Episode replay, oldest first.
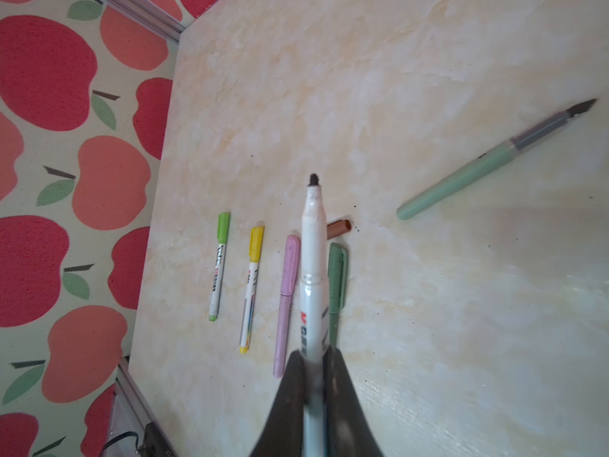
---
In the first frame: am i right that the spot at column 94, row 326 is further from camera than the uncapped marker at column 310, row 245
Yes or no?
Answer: yes
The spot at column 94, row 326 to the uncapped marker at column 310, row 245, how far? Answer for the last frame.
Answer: around 0.695 m
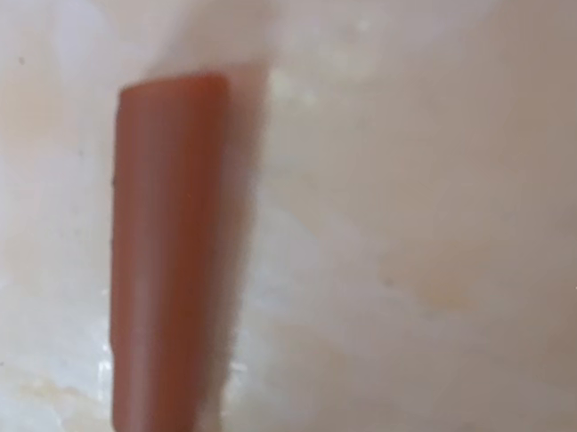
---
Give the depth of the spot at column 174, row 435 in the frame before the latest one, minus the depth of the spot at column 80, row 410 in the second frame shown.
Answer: 0.331 m
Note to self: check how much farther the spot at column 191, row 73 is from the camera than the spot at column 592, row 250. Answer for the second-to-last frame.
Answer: around 0.379 m
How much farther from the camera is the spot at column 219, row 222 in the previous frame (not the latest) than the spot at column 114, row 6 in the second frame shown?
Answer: 0.296 m
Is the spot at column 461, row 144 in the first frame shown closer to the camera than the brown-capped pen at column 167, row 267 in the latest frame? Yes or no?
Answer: no
